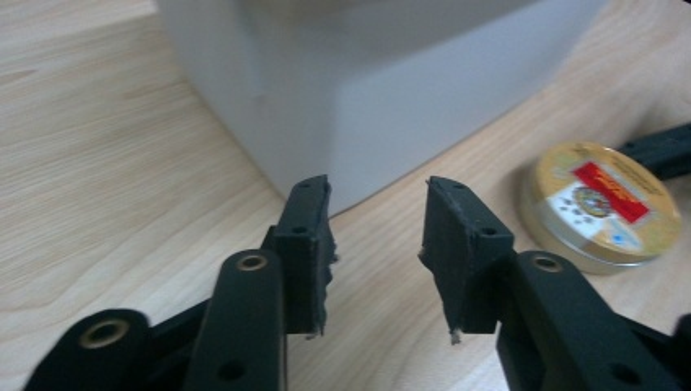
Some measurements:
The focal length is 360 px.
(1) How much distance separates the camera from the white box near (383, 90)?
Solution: 4.8 in
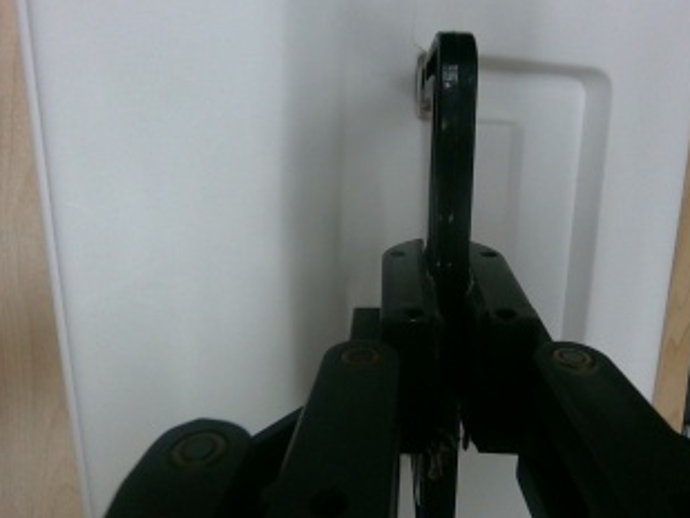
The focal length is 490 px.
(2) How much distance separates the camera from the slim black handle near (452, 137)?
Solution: 3.3 in
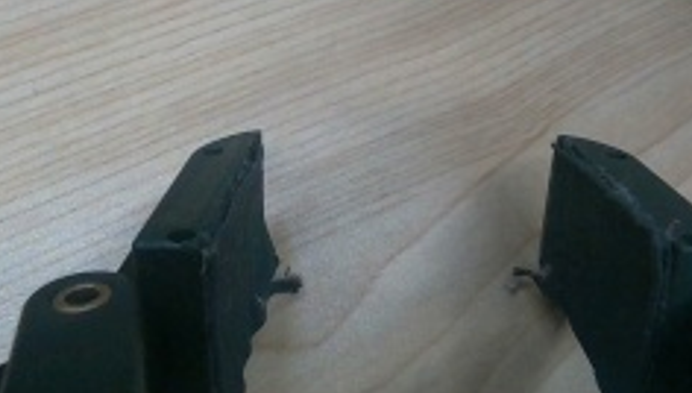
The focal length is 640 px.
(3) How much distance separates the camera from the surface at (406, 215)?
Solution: 4.4 in
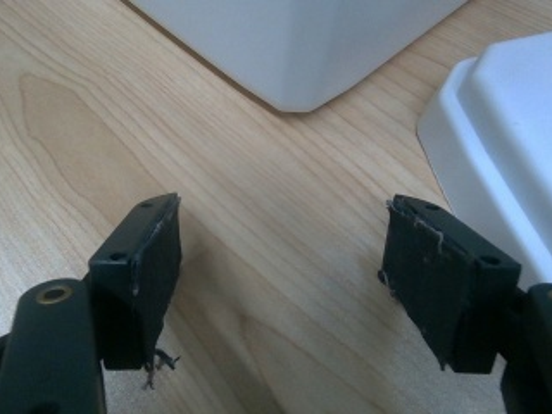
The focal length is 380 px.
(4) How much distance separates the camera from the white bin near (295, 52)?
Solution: 4.2 in
